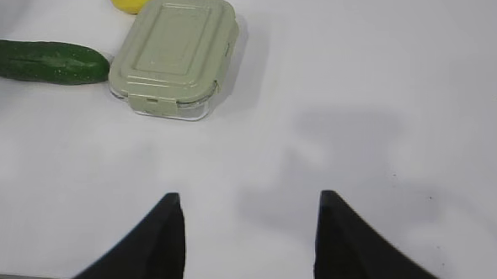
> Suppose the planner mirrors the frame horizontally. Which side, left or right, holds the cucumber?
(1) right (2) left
1
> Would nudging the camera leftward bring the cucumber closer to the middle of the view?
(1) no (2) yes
2
